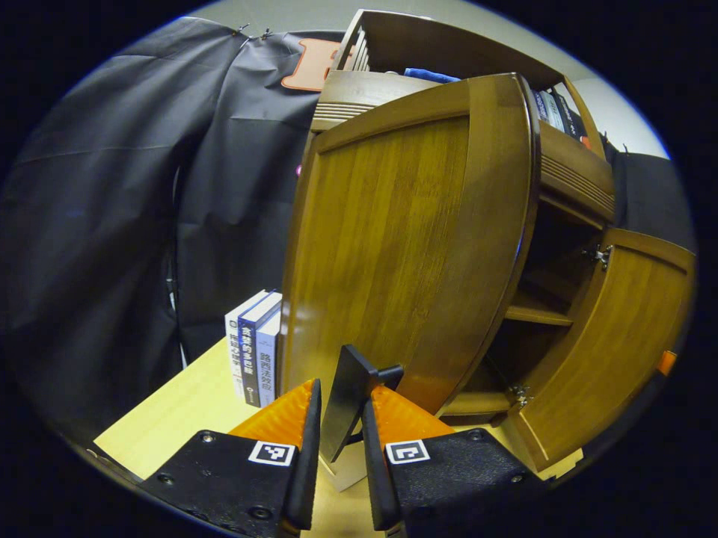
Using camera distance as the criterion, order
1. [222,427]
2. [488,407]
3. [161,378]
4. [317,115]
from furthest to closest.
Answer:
[161,378] → [488,407] → [222,427] → [317,115]

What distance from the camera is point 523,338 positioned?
1.576 ft

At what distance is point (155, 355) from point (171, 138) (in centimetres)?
68.7

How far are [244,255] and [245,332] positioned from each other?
327 millimetres

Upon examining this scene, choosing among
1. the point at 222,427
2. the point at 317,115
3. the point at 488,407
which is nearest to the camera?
the point at 317,115

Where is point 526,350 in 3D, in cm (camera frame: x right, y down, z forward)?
(41.3, 22.2, 44.9)

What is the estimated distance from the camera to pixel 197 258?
53.4 centimetres

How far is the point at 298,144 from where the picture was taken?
574mm

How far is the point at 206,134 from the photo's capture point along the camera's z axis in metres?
0.436

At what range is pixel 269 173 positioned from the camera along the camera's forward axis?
0.566 m

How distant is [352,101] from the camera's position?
24.5 centimetres

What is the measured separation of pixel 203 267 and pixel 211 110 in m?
0.506

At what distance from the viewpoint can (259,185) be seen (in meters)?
0.563

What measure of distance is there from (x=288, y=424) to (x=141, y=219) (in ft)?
1.829

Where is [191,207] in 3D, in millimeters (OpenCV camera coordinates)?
(-421, -181, 483)

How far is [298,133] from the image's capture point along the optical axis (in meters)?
0.561

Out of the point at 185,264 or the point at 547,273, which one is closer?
the point at 547,273

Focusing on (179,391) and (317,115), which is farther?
(179,391)

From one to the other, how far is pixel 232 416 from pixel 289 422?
43.7cm

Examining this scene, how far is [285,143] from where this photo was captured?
1.825 feet

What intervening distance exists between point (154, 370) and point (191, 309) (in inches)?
11.13

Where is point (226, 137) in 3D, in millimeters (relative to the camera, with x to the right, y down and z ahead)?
(-347, -405, 480)

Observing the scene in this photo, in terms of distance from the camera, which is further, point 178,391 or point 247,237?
point 247,237
